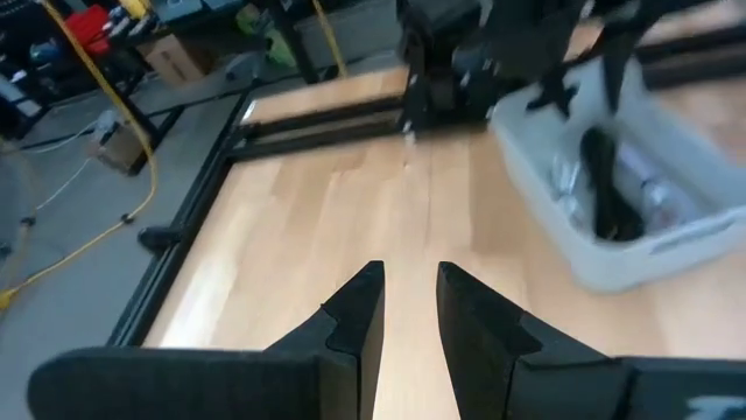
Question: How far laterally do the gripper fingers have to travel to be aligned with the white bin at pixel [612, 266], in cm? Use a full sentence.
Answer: To line the gripper up with the white bin at pixel [612, 266], it needs to move 15.9cm right.

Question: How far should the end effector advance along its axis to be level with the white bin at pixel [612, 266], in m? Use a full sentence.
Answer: The forward distance from the fingertips along the tool axis to the white bin at pixel [612, 266] is 0.144m.

